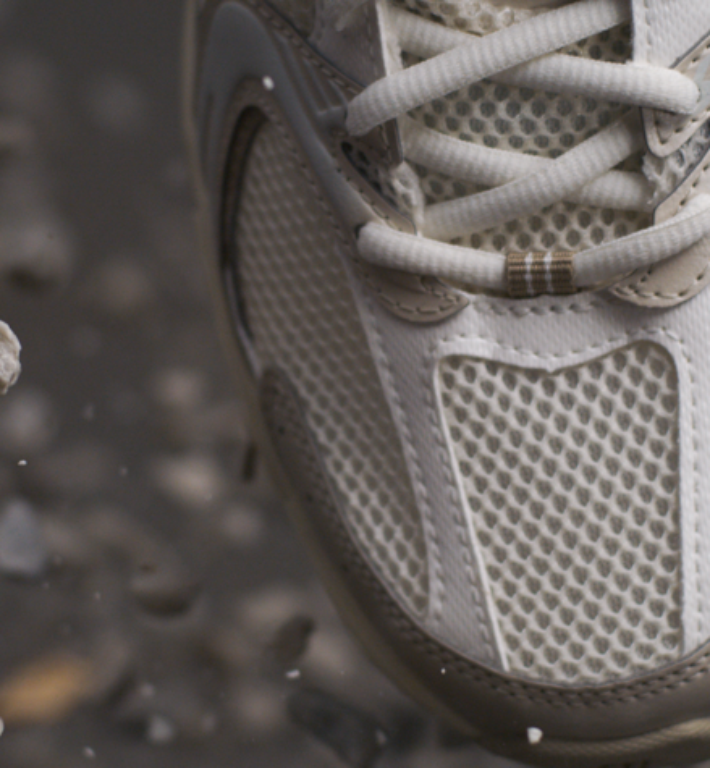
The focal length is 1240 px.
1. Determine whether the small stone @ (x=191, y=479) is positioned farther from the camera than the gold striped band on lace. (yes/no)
yes
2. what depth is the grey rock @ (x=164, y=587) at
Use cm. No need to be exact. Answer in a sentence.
As far as I can tell, the grey rock @ (x=164, y=587) is 27 cm from the camera.
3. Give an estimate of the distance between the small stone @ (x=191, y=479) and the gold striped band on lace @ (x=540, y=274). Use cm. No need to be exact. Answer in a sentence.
A string stretched from the small stone @ (x=191, y=479) to the gold striped band on lace @ (x=540, y=274) would measure 10 cm.
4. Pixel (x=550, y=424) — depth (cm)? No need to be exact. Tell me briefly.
The photo places pixel (x=550, y=424) at a depth of 23 cm.
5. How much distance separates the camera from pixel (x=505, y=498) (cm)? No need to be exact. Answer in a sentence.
Relative to the camera, pixel (x=505, y=498) sits at a depth of 23 cm.
